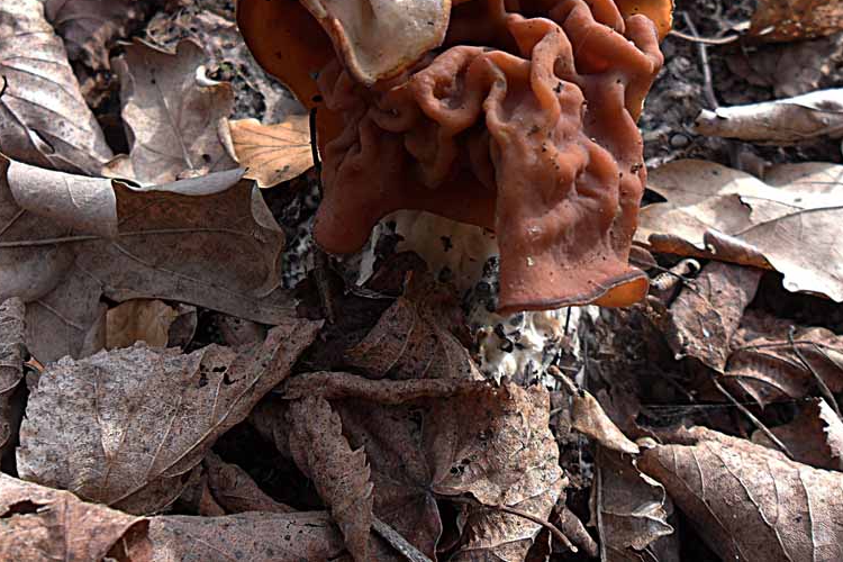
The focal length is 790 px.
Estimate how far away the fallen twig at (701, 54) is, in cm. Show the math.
Edges: (688, 13), (715, 109)
Real size ≈ 4.6 cm
Size in the image = sqrt((715 - 688)^2 + (109 - 13)^2) = 100 px
Distance from the camera = focal length * real size / size in the image = 790 * 4.6 / 100 = 36.3 cm
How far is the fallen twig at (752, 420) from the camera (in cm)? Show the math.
Edges: (713, 380), (793, 458)
Real size ≈ 3.2 cm
Size in the image = sqrt((793 - 713)^2 + (458 - 380)^2) = 112 px
Distance from the camera = focal length * real size / size in the image = 790 * 3.2 / 112 = 22.6 cm
